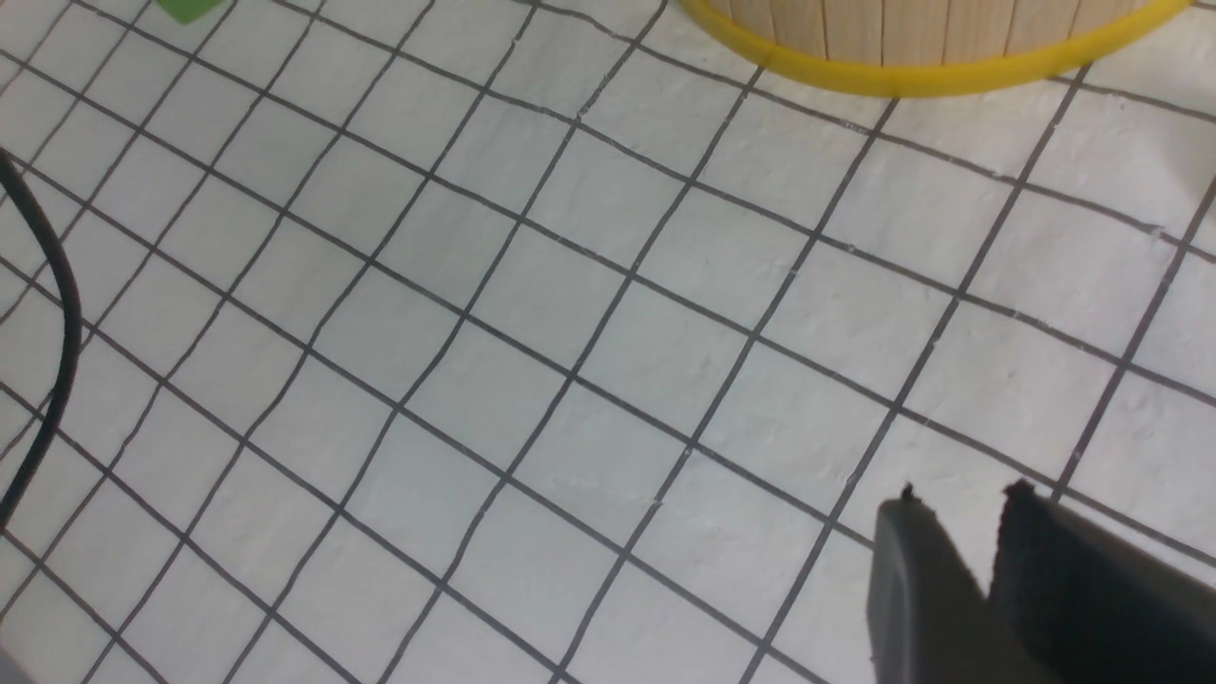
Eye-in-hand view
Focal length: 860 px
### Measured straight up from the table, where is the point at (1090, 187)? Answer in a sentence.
Relative to the table, the height of the point at (1090, 187) is 0.0 centimetres.

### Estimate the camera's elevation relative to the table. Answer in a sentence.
The lens's height over the table is 26.4 centimetres.

